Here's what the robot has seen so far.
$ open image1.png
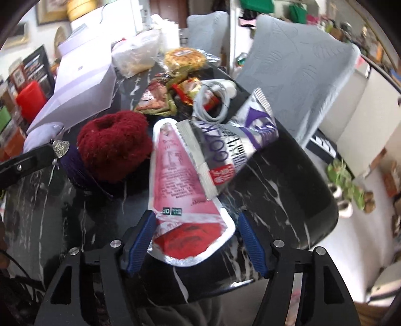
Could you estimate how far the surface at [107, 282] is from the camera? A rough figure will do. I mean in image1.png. Around 4cm.
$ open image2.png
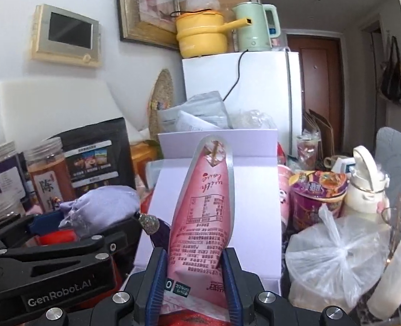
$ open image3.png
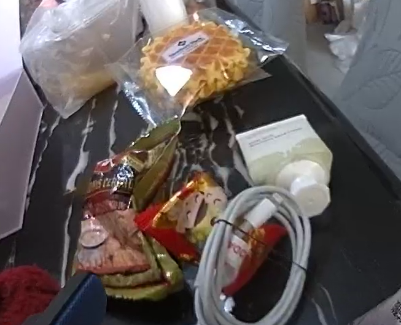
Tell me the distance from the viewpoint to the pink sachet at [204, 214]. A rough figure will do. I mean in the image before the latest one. Its depth is about 13cm.
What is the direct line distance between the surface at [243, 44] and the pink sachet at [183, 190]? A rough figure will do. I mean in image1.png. Approximately 221cm.
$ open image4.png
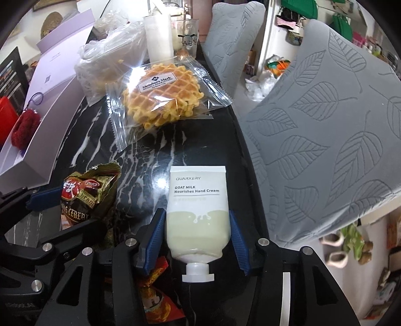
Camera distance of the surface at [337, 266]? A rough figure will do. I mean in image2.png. Somewhere near 22cm.
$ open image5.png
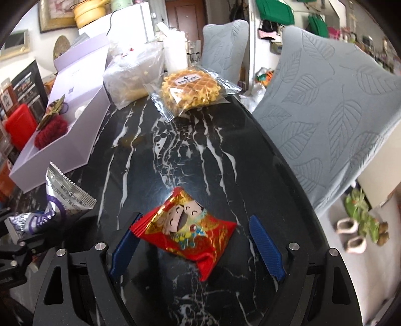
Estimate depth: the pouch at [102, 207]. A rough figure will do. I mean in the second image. 15cm from the camera.
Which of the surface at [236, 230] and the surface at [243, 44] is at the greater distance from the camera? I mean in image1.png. I think the surface at [243, 44].
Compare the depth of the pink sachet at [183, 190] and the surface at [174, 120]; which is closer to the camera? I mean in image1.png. The closer one is the pink sachet at [183, 190].
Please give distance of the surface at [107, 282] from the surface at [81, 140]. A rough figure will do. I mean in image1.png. Approximately 14cm.
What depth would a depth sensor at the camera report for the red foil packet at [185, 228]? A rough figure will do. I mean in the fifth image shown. The red foil packet at [185, 228] sits about 9cm away.
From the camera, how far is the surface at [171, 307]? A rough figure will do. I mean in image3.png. It's about 19cm away.
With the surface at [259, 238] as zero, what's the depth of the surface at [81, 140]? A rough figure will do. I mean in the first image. It's 4cm farther away.
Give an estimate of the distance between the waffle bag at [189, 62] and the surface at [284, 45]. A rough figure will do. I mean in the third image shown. Around 8cm.
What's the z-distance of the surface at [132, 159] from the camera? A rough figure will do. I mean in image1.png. 13cm from the camera.
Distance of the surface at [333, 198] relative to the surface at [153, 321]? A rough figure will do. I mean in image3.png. roughly 12cm
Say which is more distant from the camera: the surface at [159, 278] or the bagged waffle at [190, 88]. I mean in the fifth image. The bagged waffle at [190, 88].
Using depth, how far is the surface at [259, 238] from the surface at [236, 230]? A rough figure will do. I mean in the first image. The distance is about 4cm.
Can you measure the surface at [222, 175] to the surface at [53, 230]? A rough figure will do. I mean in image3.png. Somewhere around 13cm.
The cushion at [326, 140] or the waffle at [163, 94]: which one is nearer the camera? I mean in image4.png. The waffle, I think.
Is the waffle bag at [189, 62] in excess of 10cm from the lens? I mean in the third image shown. yes
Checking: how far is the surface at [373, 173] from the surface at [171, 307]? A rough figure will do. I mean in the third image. Estimated: 14cm.
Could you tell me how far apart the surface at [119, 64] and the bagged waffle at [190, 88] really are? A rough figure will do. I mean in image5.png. Approximately 21cm.
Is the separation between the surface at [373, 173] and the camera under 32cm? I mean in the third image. yes
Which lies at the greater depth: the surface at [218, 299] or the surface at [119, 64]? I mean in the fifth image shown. The more distant is the surface at [119, 64].
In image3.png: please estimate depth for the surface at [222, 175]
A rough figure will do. Somewhere near 25cm.
